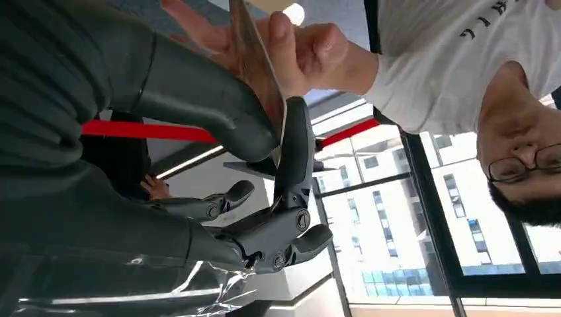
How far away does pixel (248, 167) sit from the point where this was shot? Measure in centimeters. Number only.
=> 124.7
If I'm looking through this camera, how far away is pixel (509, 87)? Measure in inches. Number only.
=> 23.8
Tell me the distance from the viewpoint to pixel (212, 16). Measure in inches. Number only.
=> 66.7
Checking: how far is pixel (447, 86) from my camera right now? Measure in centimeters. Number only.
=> 65.0
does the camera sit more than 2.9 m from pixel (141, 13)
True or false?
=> false
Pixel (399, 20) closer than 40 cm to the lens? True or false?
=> false
